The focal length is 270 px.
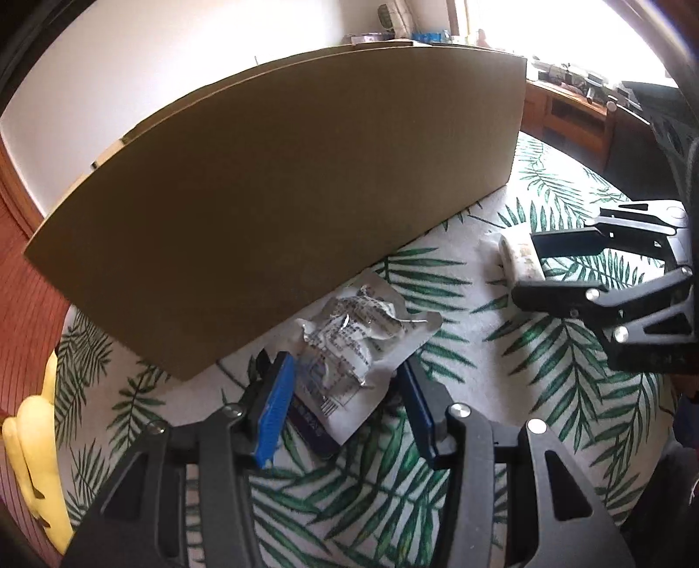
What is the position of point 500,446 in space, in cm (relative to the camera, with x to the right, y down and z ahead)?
(4.7, 4.8, 6.2)

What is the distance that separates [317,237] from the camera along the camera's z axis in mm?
125

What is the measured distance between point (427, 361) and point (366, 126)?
0.111m

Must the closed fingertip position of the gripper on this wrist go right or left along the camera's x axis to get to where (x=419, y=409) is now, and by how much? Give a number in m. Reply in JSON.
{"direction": "right", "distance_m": 0.024}

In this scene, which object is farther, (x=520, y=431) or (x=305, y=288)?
(x=305, y=288)

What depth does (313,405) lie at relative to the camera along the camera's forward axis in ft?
0.370

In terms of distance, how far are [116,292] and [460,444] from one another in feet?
0.436

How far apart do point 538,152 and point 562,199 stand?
106 mm

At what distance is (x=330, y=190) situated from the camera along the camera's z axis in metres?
0.110

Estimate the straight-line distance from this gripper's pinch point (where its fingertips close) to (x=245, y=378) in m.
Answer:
0.058

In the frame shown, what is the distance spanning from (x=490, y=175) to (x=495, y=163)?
0.038 ft

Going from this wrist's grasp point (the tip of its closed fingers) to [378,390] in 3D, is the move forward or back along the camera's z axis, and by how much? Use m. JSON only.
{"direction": "back", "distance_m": 0.020}

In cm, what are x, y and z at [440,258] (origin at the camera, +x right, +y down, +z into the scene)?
(5.9, -2.0, 16.4)

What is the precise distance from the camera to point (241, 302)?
12.5 cm

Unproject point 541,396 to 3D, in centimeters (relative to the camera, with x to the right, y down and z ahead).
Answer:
(9.7, 5.3, 10.1)

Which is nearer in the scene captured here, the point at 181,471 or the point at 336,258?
the point at 181,471

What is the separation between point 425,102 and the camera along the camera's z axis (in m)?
0.100

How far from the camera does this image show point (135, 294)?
3.33 inches

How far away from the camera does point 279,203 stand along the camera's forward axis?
10.0 centimetres

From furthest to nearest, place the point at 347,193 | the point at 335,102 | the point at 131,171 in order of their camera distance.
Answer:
the point at 347,193, the point at 335,102, the point at 131,171

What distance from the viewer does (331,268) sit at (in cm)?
14.7

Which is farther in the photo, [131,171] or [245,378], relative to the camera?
[245,378]

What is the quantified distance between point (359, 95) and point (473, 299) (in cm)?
12.0

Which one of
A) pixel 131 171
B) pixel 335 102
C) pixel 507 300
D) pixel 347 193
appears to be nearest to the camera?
pixel 131 171

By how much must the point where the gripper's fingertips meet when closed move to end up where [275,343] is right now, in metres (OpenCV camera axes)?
(-0.037, -0.007, 0.003)

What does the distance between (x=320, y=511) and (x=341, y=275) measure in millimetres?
127

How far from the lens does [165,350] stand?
0.113 m
